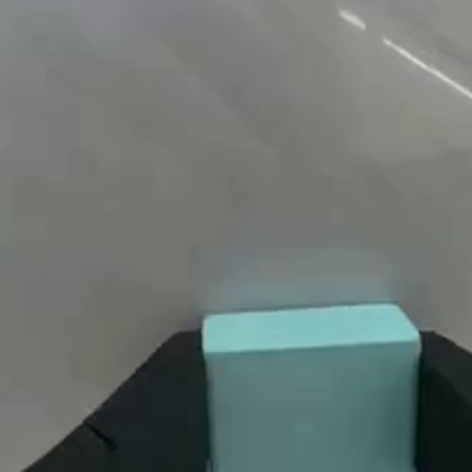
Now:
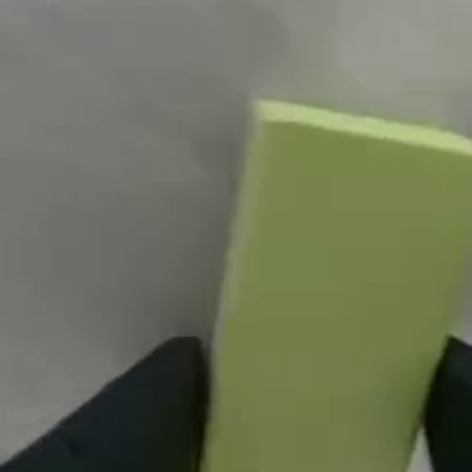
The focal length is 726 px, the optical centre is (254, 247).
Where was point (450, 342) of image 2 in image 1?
on the gripper
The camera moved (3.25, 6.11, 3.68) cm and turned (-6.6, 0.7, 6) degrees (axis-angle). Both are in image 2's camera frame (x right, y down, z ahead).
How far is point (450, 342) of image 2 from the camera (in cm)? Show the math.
Match in image 1: it moves with the camera, so can't triangulate
Estimated depth ~ 9.9 cm
